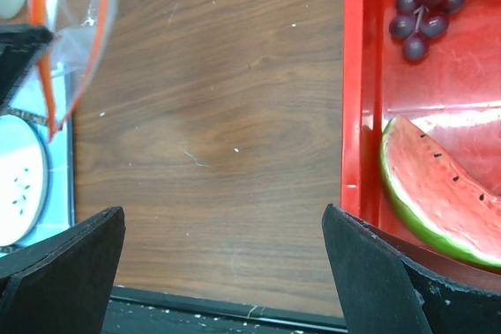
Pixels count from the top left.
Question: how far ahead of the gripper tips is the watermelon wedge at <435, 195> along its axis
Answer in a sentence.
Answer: Depth-wise, along the approach, the watermelon wedge at <435, 195> lies in front of the fingers by 6.7 centimeters.

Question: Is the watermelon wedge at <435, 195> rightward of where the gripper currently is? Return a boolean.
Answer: True

